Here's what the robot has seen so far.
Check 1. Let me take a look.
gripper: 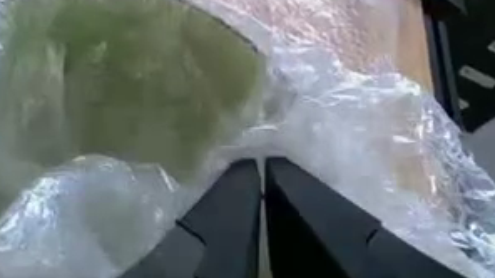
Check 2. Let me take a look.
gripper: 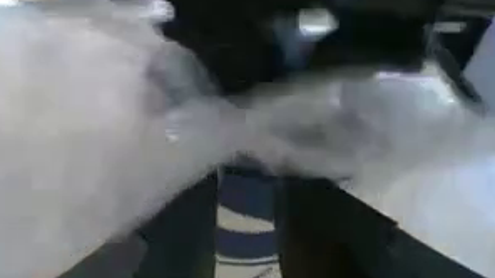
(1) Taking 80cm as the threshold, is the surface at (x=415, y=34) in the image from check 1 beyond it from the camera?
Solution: Nope.
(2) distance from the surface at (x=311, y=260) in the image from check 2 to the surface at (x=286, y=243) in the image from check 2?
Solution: They're about 1.5cm apart.
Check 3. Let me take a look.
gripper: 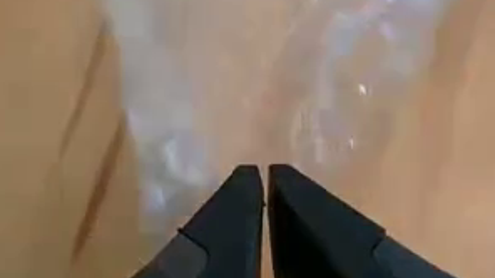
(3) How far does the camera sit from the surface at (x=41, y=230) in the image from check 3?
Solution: The surface at (x=41, y=230) in the image from check 3 sits about 9.9cm away.
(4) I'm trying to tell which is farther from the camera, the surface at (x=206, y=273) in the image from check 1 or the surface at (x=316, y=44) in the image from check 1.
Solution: The surface at (x=316, y=44) in the image from check 1 is more distant.
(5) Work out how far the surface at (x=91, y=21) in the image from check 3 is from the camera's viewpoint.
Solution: 10.4cm, roughly.
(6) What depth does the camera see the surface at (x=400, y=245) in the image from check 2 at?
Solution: Estimated at 7.4cm.
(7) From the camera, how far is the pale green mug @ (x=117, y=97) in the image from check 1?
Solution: About 16.0cm from the camera.
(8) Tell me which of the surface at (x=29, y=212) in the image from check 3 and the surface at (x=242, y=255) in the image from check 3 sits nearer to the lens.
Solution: The surface at (x=242, y=255) in the image from check 3, by the look of it.
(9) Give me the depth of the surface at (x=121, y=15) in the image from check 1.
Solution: The depth is 15.2cm.
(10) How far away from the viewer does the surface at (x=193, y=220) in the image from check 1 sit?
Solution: Around 8.0cm.
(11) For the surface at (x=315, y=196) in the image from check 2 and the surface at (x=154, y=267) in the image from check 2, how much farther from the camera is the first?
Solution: Just about 2.4cm.
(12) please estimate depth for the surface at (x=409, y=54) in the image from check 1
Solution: Around 33.9cm.
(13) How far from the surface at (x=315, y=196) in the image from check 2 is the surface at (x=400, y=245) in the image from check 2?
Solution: Approximately 1.9cm.
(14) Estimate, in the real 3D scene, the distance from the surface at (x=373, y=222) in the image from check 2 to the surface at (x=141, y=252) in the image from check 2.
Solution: It's about 3.3cm.
